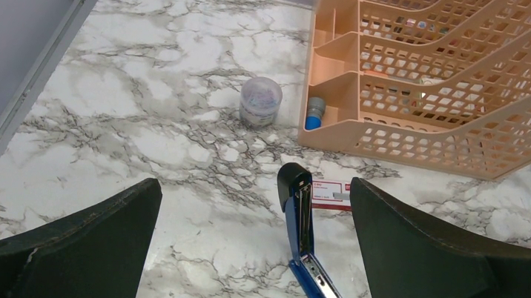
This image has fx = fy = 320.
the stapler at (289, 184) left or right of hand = right
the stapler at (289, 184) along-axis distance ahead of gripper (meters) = 0.085
